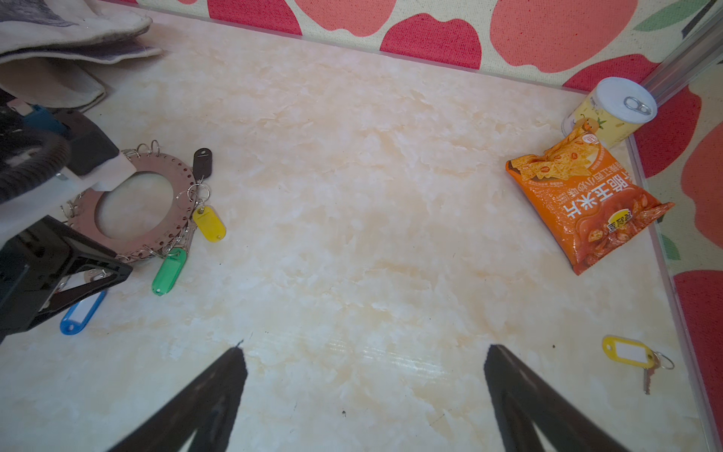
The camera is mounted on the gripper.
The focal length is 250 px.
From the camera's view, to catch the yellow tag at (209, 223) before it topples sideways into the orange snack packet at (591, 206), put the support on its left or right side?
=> right
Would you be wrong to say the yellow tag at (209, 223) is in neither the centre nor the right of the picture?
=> no
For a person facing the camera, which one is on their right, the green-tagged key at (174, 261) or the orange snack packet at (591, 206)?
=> the green-tagged key
